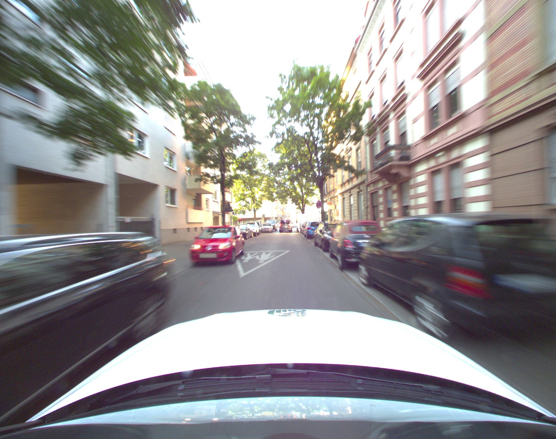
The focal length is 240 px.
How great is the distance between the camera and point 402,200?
13.5m

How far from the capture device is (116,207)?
11.6m

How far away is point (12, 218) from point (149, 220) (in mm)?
8069

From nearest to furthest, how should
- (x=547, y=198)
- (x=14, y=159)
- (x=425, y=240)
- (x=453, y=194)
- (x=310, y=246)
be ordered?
1. (x=425, y=240)
2. (x=547, y=198)
3. (x=14, y=159)
4. (x=453, y=194)
5. (x=310, y=246)

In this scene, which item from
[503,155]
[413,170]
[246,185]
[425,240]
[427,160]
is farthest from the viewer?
[246,185]

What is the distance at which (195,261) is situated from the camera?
854 cm

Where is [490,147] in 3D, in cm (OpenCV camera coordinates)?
(679, -228, 735)

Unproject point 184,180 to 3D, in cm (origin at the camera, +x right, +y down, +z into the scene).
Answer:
(-776, -325, 1990)

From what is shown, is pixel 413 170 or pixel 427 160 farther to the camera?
pixel 413 170

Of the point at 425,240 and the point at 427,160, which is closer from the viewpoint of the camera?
the point at 425,240

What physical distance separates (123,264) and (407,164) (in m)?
12.7

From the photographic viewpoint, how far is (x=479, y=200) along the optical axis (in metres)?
7.72

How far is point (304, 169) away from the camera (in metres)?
18.0

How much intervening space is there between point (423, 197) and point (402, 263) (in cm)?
900

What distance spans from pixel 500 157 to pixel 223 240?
373 inches

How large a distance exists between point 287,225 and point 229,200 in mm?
8799

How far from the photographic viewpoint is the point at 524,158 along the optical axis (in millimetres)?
6321

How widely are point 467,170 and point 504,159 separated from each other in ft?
4.20

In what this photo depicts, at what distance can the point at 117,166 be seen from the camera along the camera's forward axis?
473 inches

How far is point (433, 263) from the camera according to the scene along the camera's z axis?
2.94 m

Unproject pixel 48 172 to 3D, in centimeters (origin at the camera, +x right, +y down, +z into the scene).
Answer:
(-819, -166, 864)

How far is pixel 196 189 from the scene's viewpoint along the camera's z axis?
20.5 meters

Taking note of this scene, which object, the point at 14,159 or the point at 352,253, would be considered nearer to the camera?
the point at 352,253
